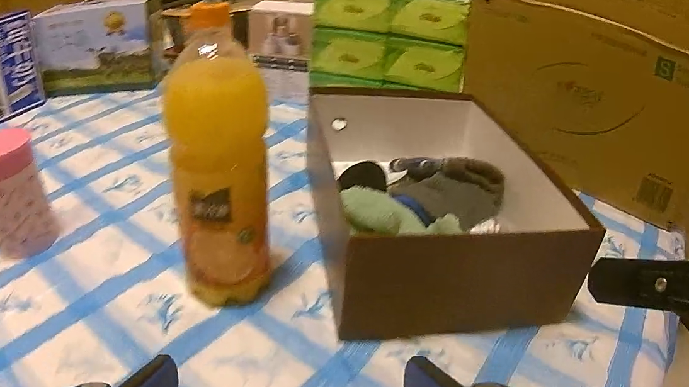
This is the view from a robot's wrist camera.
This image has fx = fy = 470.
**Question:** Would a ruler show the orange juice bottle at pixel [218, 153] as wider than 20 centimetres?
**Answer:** No.

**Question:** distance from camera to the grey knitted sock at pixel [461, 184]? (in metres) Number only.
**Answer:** 0.507

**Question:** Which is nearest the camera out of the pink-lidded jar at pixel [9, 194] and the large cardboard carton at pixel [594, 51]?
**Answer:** pink-lidded jar

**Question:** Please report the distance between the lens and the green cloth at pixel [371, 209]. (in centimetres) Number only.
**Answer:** 47.4

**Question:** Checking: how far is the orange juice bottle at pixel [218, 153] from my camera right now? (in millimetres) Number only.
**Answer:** 360

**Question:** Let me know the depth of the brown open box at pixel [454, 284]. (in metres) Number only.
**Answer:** 0.374

